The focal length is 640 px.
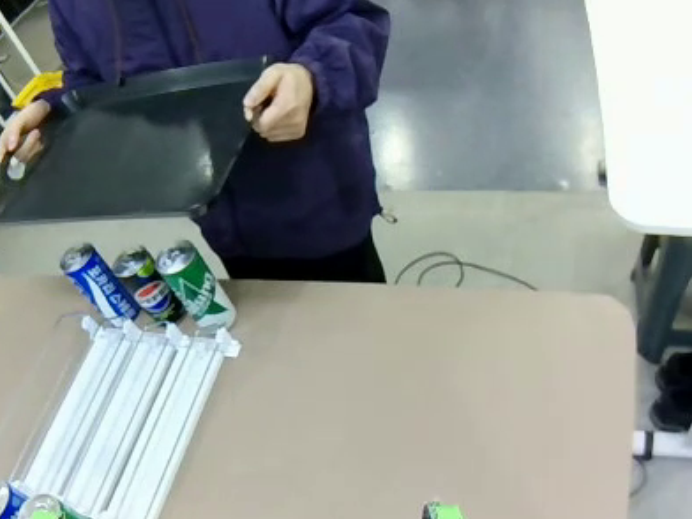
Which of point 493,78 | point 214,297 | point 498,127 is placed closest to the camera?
point 214,297

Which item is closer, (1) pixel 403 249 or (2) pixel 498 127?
(1) pixel 403 249

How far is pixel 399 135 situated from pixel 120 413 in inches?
72.49

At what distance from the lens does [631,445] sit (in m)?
0.576

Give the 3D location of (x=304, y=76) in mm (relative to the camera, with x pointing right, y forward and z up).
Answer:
(-43, 698, 204)

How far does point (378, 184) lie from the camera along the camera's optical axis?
2.249 meters

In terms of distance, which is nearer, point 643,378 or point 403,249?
point 643,378

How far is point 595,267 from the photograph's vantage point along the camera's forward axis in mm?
1808

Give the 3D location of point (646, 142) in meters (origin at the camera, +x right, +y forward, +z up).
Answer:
(0.431, 0.842, 0.172)

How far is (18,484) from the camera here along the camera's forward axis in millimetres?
717

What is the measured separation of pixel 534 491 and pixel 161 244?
1.969 meters

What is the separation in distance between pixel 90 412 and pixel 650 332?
134.4cm

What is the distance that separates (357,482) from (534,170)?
5.583 ft

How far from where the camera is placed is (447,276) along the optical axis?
1920mm

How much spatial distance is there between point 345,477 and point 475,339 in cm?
20.9

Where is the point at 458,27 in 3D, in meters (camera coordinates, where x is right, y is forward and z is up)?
(0.531, 2.803, 1.063)

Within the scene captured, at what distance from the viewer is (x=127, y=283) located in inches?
29.96

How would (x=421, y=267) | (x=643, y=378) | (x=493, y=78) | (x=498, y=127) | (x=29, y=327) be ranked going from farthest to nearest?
(x=493, y=78) > (x=498, y=127) > (x=421, y=267) > (x=643, y=378) > (x=29, y=327)

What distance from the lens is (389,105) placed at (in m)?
2.535

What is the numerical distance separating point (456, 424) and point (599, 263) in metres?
1.343

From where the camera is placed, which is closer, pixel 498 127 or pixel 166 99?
pixel 166 99

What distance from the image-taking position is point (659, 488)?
1357mm

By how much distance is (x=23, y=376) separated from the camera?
0.843 m
